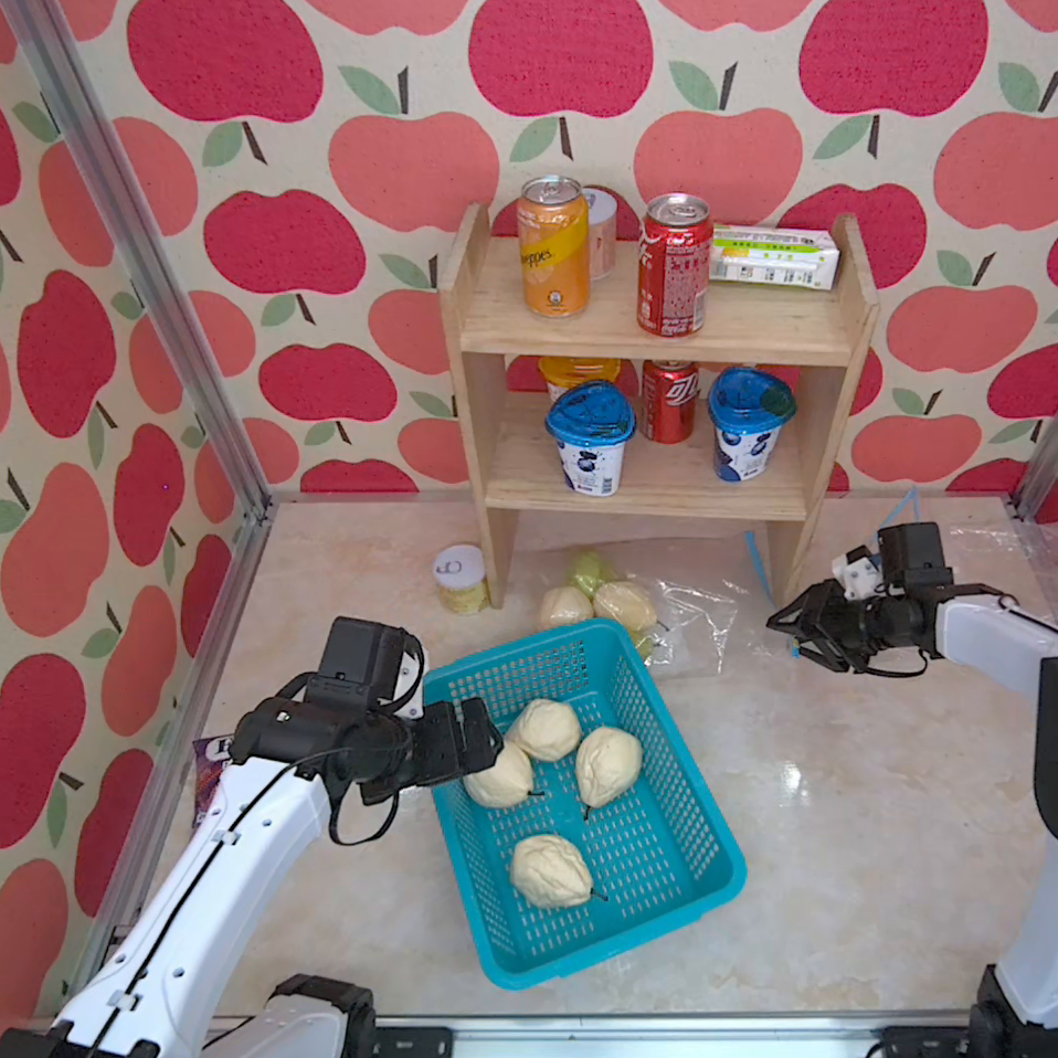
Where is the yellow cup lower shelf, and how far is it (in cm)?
(559, 374), 93.2 cm
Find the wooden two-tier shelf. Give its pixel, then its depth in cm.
(673, 484), 95.5 cm
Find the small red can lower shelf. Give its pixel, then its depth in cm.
(667, 391), 92.2 cm
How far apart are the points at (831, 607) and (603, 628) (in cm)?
25.9
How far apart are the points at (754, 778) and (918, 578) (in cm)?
30.8
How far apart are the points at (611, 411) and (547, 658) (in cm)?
29.7
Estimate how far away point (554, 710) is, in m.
0.926
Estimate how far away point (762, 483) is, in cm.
95.7
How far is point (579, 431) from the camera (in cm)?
87.8
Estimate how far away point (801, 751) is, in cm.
96.6
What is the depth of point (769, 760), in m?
0.965
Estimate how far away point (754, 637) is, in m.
0.992
